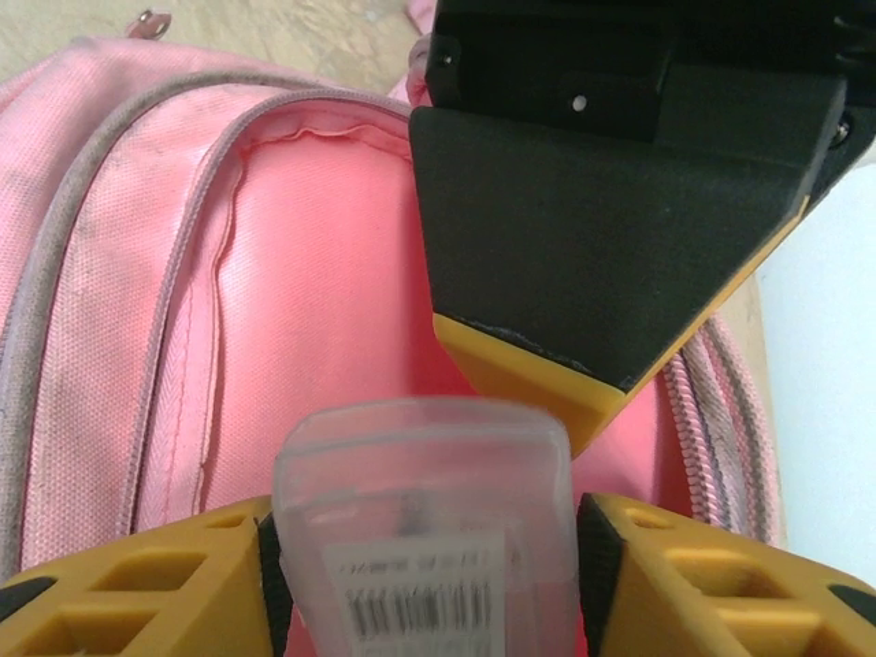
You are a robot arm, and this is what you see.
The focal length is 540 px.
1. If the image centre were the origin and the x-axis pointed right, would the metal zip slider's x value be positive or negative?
negative
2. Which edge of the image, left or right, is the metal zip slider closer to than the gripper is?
left
